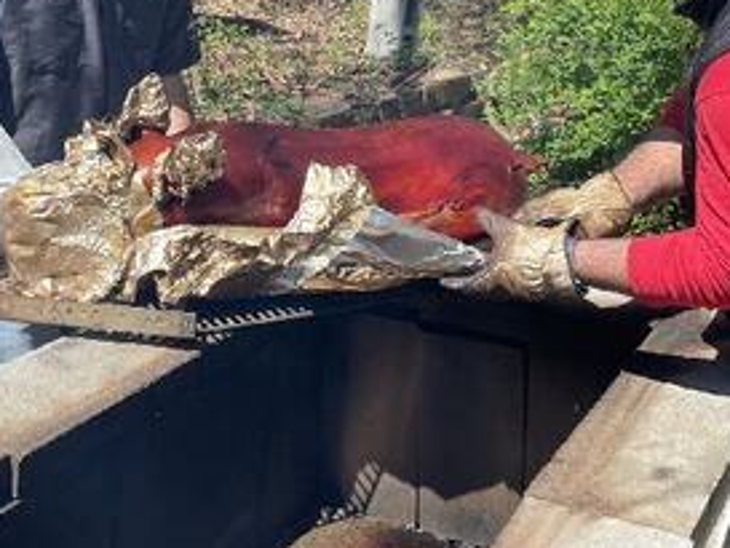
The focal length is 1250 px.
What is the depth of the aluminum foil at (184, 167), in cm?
269.9
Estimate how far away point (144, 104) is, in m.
3.039
